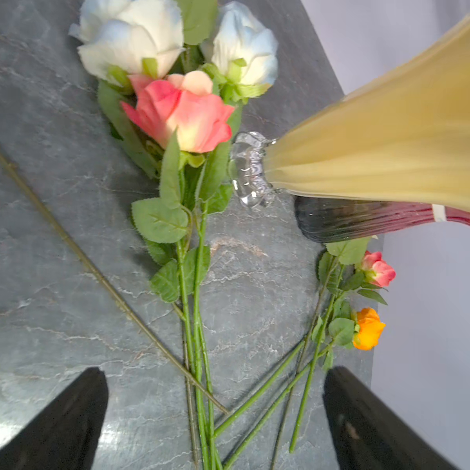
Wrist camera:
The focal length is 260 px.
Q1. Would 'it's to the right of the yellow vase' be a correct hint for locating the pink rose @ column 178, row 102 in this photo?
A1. no

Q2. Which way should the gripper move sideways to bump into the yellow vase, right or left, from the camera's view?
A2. right

